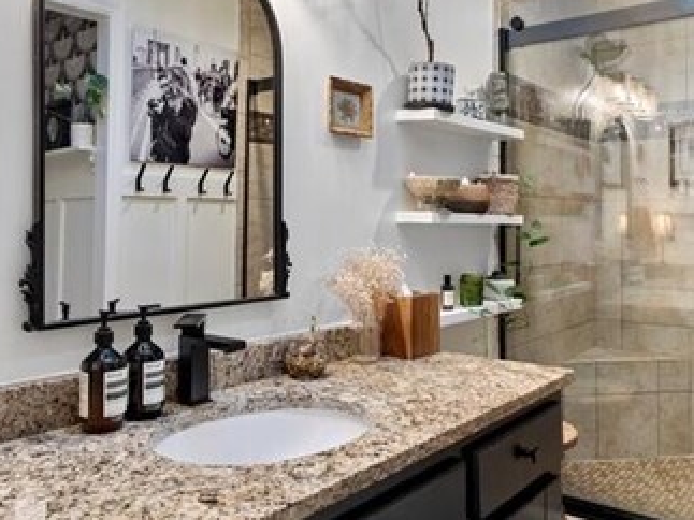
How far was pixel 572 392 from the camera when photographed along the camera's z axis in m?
2.70

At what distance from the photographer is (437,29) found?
232 centimetres

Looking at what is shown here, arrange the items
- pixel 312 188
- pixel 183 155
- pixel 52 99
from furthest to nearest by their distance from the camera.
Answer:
pixel 312 188 > pixel 183 155 > pixel 52 99

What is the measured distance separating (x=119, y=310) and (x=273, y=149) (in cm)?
58

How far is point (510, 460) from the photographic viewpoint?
1493mm

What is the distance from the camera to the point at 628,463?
102 inches

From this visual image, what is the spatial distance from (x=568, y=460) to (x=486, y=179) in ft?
4.10

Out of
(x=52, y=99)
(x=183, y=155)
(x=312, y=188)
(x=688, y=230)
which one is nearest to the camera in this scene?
(x=52, y=99)

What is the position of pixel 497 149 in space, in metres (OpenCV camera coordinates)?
(0.64, -0.47, 2.66)

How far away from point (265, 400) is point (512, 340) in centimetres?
151

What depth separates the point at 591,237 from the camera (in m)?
2.65

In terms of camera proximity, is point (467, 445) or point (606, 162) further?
point (606, 162)

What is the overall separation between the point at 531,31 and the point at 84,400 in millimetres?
2247

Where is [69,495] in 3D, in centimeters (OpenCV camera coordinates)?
(-39, 33, 98)

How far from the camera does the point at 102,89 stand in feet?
4.47

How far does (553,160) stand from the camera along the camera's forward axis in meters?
2.71

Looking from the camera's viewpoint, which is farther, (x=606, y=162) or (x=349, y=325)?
(x=606, y=162)

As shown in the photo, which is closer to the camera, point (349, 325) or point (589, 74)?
point (349, 325)

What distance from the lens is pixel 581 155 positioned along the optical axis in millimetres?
2673

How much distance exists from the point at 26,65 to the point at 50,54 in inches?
2.0

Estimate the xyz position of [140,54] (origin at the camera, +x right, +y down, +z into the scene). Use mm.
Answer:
(-450, -454, 1432)

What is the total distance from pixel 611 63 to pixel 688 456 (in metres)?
1.58

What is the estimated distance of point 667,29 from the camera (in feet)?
7.75
